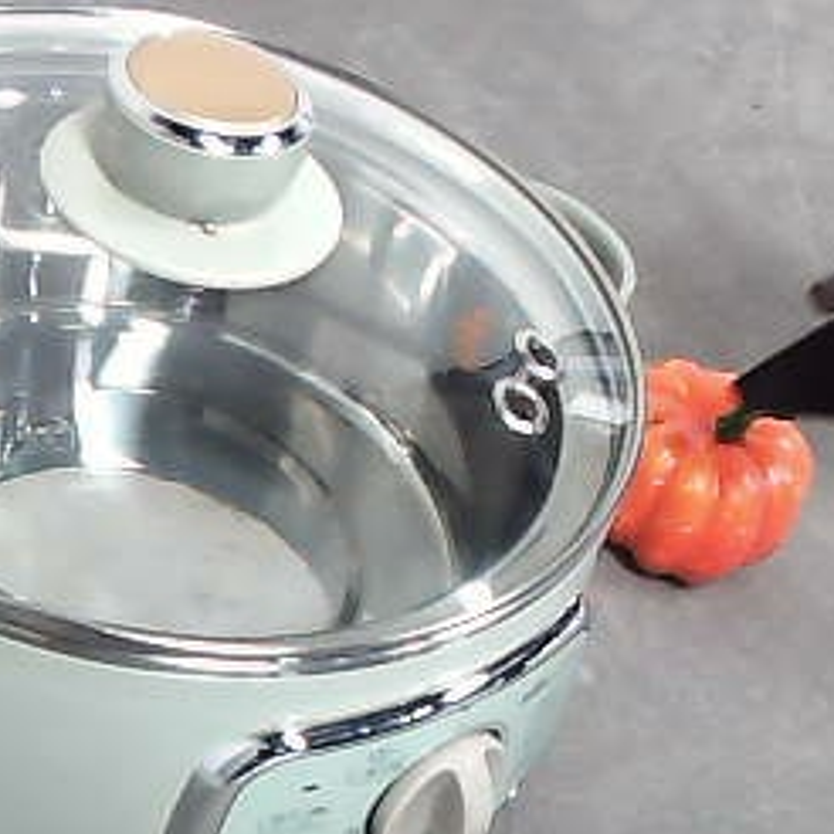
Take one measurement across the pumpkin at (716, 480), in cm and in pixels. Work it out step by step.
Actual span ≈ 7.0 cm
Edge pixels: (691, 582), (739, 391)
Span in the image = √((739 − 691)² + (582 − 391)²) = 197 px
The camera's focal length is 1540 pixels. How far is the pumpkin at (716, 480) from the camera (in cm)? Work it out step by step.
Depth = focal length × actual span ÷ span in the image = 1540 × 7.0 ÷ 197 = 54.7 cm
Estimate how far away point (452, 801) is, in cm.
36.0
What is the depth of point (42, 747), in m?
0.326
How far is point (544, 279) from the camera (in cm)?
43.5
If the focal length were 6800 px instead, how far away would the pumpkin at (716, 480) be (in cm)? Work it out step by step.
Depth = focal length × actual span ÷ span in the image = 6800 × 7.0 ÷ 197 = 241.6 cm
